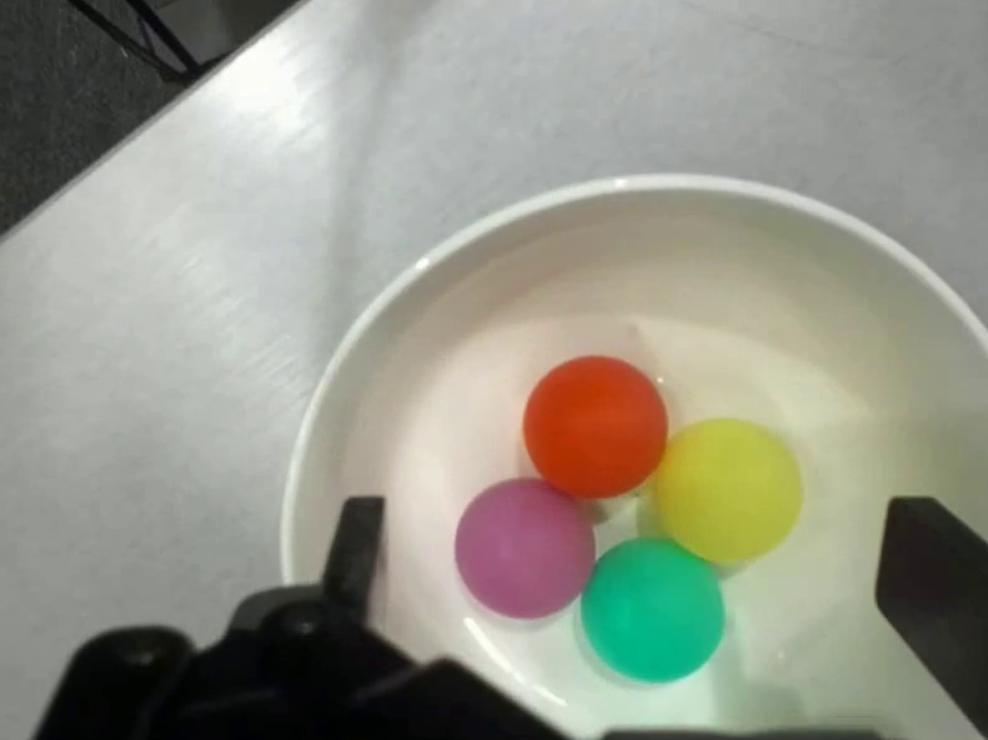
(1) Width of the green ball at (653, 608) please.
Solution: 0.037 meters
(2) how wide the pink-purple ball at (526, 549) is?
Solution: 0.038 meters
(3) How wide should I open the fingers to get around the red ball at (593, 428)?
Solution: 0.039 meters
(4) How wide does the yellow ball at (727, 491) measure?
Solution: 0.037 meters
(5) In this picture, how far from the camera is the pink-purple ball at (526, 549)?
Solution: 0.244 meters
